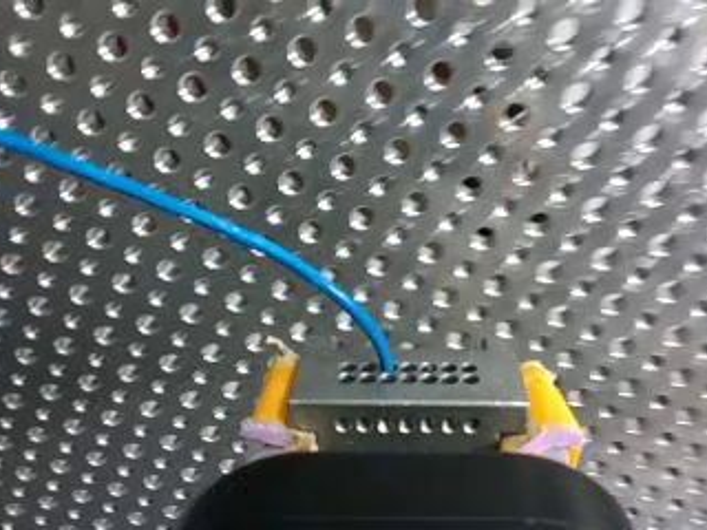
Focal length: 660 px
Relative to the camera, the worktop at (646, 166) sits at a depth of 0.220 m.
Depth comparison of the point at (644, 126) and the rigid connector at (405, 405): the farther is the point at (644, 126).
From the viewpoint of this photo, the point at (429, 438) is 0.114 m away.
